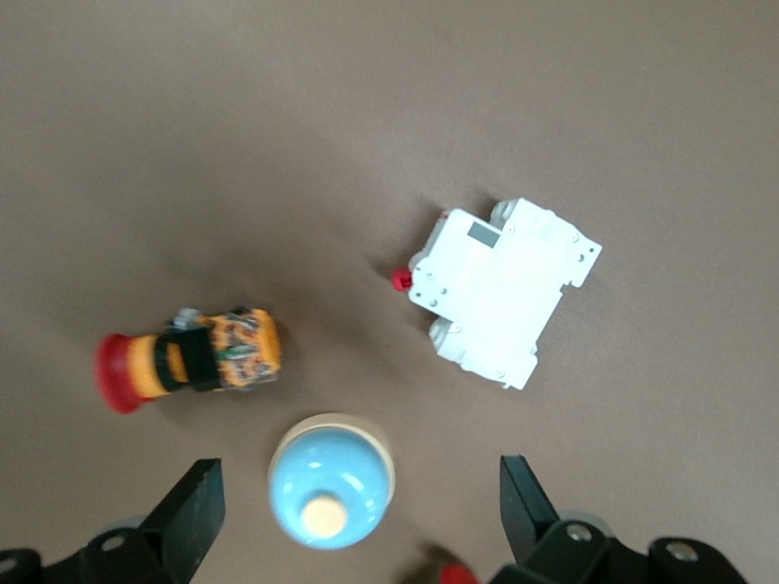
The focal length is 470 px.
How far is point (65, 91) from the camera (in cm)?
21.9
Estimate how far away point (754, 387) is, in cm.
24.9
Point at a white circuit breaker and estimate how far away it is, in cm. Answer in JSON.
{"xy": [493, 276], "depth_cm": 20.3}
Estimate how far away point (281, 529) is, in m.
0.256
